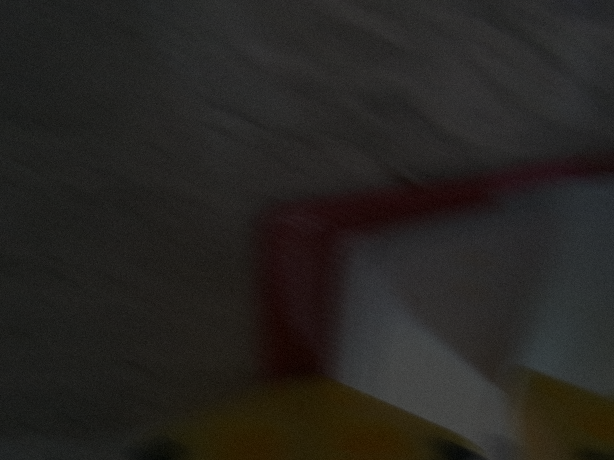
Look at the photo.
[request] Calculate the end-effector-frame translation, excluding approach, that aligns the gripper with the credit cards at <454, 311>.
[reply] Right by 3.8 centimetres / up by 1.2 centimetres
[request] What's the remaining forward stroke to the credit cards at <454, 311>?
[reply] 2.0 centimetres
